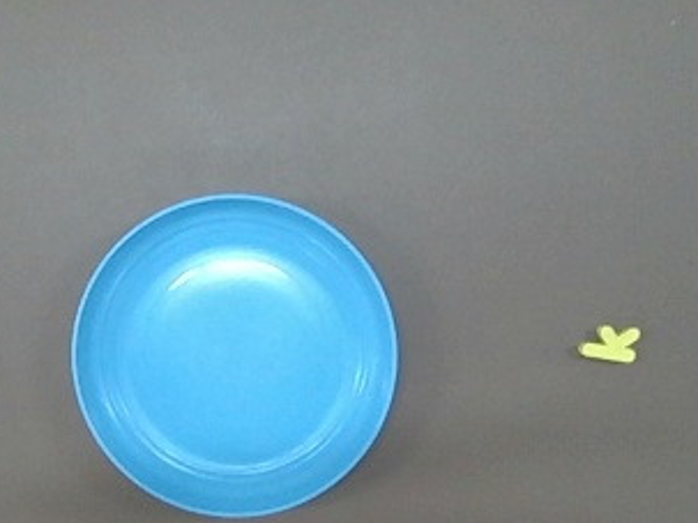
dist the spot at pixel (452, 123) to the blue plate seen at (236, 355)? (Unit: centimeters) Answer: Around 19.6 cm, point to point.
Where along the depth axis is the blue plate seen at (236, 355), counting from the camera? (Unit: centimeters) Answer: Maybe 55.1 cm.
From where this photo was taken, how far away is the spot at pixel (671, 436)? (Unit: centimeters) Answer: I'd estimate 58.5 cm.
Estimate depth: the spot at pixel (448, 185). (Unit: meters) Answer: 0.573 m.
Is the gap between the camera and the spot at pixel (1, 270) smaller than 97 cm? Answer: yes
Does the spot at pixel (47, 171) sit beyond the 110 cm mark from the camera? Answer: no
